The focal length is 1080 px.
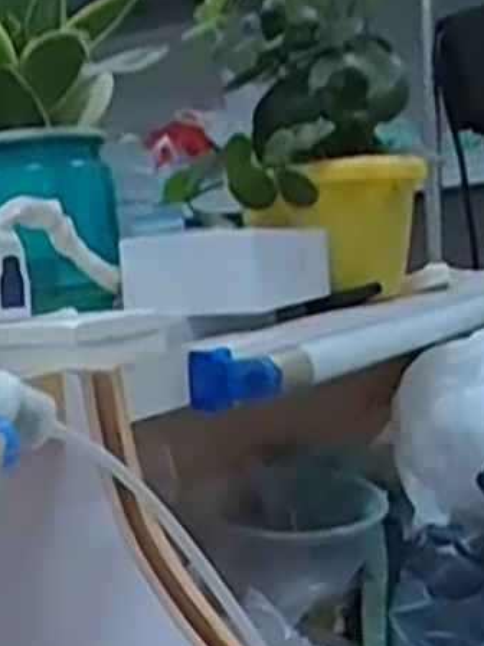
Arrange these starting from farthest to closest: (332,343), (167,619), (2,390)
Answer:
1. (332,343)
2. (167,619)
3. (2,390)

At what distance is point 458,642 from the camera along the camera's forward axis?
0.680 metres

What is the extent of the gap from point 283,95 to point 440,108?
37.9 centimetres

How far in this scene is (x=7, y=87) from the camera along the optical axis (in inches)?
26.09

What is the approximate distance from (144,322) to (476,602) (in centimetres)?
29.9

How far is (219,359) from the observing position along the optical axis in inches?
22.99

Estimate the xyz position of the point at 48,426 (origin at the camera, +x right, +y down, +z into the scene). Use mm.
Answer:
(-83, 44, 454)

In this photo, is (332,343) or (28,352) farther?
(332,343)

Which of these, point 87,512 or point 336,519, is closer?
point 87,512

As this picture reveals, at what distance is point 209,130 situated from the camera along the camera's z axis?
2.336 metres

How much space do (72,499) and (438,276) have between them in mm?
573

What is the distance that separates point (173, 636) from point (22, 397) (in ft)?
0.463

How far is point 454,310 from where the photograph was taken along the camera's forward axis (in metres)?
0.939

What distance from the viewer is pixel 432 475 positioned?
81.1 cm

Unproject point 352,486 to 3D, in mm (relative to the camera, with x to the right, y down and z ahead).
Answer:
(83, 124, 813)

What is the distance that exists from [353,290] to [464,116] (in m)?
0.420

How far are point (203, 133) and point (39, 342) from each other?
1869 millimetres

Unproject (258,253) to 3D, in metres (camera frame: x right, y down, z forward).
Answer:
(0.010, -0.042, 0.664)

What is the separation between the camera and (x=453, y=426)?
79.2 cm

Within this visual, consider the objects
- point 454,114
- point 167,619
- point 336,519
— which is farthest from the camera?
point 454,114

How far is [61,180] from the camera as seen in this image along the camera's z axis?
0.720 meters

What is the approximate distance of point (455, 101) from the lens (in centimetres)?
115.3
